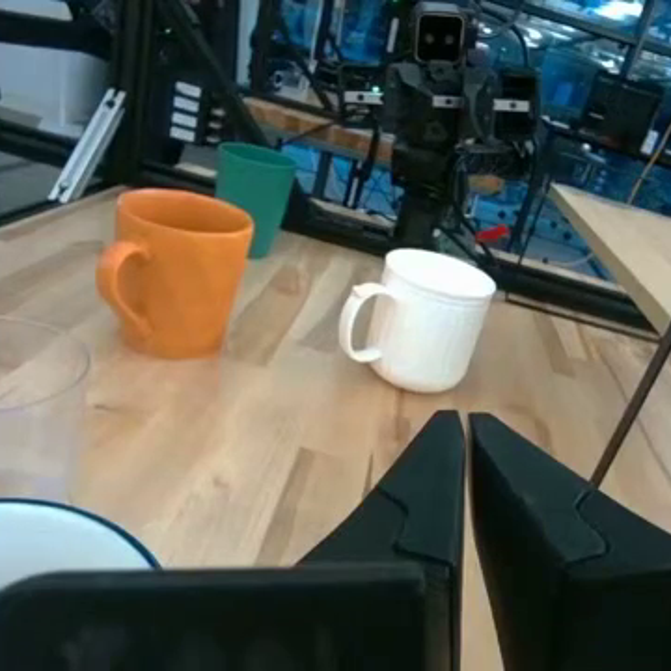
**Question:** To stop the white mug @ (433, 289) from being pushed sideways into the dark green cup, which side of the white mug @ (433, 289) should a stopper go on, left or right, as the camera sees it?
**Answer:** Left

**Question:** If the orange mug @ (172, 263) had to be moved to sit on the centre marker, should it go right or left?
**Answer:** Right

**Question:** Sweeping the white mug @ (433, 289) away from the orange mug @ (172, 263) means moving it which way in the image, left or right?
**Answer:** Right

